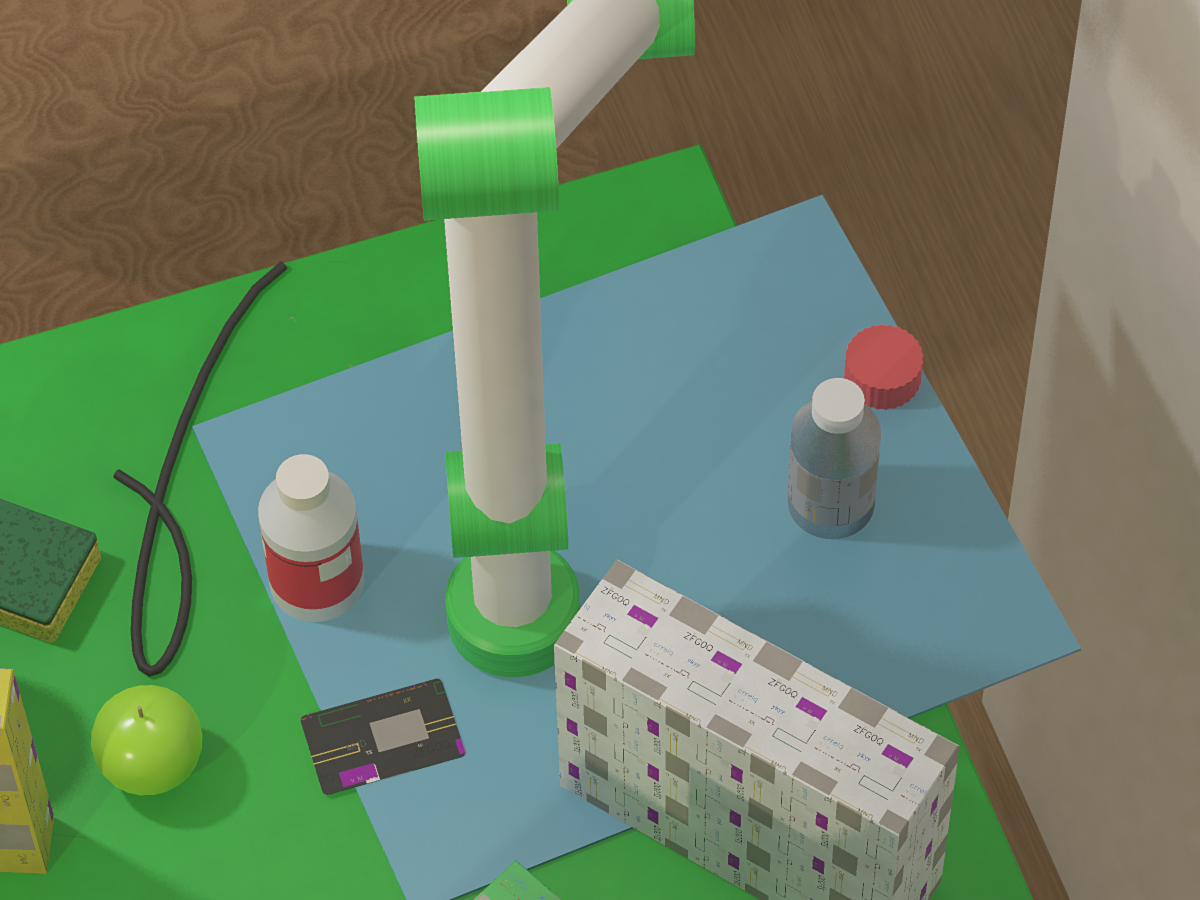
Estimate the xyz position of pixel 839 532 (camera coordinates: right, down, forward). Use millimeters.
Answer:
(143, 49, 2437)

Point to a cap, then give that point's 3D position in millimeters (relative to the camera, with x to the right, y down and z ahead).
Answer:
[884,365], at (173, -51, 2480)

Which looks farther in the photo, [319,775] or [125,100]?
[125,100]

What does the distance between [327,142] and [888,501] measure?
62.0 centimetres

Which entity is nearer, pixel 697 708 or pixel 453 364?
pixel 697 708

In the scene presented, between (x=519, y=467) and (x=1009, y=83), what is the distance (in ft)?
5.45

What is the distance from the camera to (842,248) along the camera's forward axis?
8.379 ft

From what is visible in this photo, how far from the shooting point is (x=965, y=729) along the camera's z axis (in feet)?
11.24

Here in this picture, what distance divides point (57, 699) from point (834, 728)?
49.1 centimetres

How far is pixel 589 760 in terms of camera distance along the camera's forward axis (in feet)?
7.56

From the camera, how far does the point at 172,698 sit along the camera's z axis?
2337 mm

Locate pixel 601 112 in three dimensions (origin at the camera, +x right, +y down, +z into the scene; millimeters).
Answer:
(1, -312, 3770)

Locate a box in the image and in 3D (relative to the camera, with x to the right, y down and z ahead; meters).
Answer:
(745, 752), at (0.078, 0.161, 2.180)

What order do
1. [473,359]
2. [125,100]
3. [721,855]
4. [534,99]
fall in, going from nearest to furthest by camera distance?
[534,99] → [473,359] → [721,855] → [125,100]

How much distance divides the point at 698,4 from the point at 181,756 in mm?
1655

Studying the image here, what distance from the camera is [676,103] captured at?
12.384 ft

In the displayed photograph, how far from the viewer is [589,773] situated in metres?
2.32

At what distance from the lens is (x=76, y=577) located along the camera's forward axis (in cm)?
241.2

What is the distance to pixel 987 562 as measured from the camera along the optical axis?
2433mm
